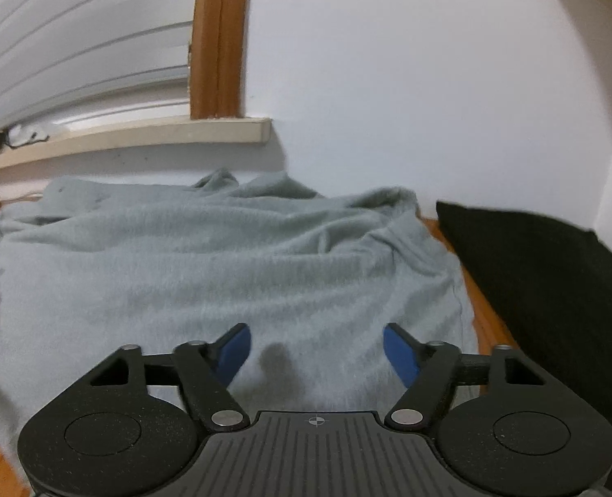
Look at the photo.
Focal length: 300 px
**Question:** Give the depth of point (338,135) relative to the camera. A rough figure will do.
**Answer:** about 37 cm

**Question:** Of point (434,473) and point (204,317), is the latter farther from the camera? Write 1 for yes and 0 for no.
**Answer:** 1

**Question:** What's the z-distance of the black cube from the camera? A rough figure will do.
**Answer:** no black cube visible

